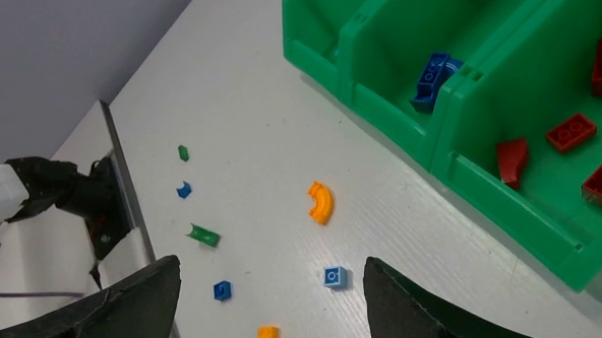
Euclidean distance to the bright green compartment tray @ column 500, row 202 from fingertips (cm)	17.2
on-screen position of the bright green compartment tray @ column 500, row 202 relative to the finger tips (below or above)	above
